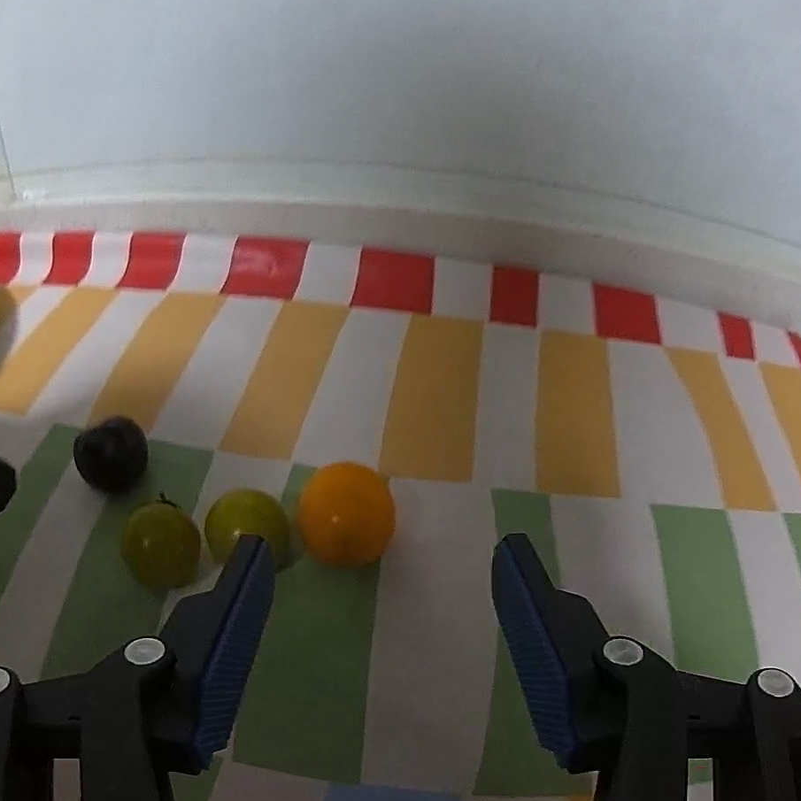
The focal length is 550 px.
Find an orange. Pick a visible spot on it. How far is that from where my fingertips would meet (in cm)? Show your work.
Where the fingertips would meet: pixel (387, 550), depth ~ 12.9 cm
Orange: pixel (347, 504), depth ~ 16.9 cm
Forward = object depth - fingertip depth = 16.9 - 12.9 = 4.0 cm
Right of the fingertips ~ -1.2 cm
Down from the fingertips ~ -0.4 cm
Distance = sqrt(forward**2 + right**2 + down**2) = sqrt(4.0**2 + (-1.2)**2 + (-0.4)**2) = 4.2 cm
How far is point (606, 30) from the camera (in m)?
0.215
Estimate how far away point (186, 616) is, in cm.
8.6
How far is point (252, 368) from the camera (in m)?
0.251
